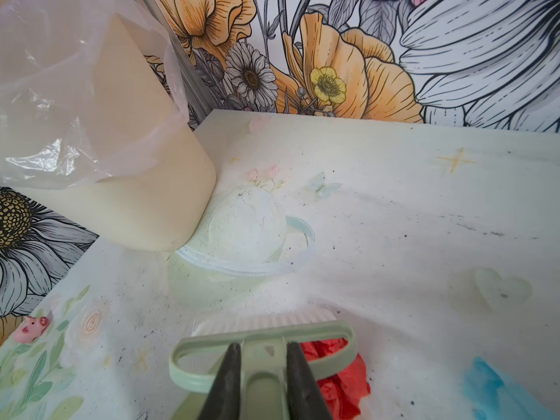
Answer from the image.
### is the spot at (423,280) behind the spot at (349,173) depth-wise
no

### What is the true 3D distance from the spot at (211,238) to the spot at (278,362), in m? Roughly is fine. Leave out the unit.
0.29

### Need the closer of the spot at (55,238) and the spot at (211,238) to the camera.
spot at (211,238)

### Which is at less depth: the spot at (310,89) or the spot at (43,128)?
spot at (43,128)

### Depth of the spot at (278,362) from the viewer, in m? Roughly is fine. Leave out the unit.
0.08

